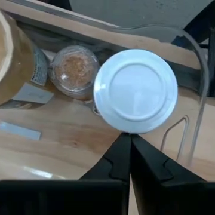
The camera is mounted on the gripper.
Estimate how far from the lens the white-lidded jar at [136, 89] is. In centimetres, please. 9.8 cm
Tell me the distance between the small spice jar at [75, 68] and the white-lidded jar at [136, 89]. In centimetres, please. 7.3 cm
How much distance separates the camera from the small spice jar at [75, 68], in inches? 6.0 in
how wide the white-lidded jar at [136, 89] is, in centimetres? 4.4 cm
